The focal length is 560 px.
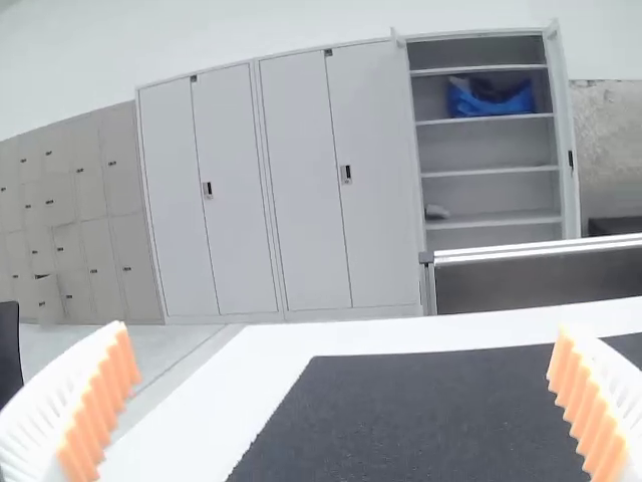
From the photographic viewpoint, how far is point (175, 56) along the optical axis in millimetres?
4282

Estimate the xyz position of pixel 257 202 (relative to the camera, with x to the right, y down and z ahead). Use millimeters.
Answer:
(-690, -359, 4072)

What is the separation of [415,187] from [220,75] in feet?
5.638

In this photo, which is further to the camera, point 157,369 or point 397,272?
point 397,272

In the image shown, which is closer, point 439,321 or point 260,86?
point 439,321

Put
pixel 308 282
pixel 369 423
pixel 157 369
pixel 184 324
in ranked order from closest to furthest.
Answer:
pixel 369 423, pixel 157 369, pixel 308 282, pixel 184 324

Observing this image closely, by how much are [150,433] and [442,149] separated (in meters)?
3.659

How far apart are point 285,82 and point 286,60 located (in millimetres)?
170

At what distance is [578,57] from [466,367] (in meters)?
3.923

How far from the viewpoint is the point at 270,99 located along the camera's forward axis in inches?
153.44

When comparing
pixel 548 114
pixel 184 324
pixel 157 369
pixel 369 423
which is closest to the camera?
pixel 369 423

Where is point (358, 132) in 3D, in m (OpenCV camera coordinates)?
(0.060, -0.827, 3.799)

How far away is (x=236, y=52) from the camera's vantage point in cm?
421.8

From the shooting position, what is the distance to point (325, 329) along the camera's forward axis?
3.683ft

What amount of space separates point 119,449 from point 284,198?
3454 millimetres

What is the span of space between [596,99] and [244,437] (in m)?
4.214

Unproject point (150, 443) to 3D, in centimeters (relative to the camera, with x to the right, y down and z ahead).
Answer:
(-26.4, 25.6, 65.0)

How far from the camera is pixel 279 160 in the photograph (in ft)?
13.023

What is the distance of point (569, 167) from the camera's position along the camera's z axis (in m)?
3.393

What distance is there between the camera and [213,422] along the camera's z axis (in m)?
0.715

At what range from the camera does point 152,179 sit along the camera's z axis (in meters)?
4.246

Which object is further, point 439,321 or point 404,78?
point 404,78

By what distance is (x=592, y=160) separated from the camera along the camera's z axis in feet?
13.393
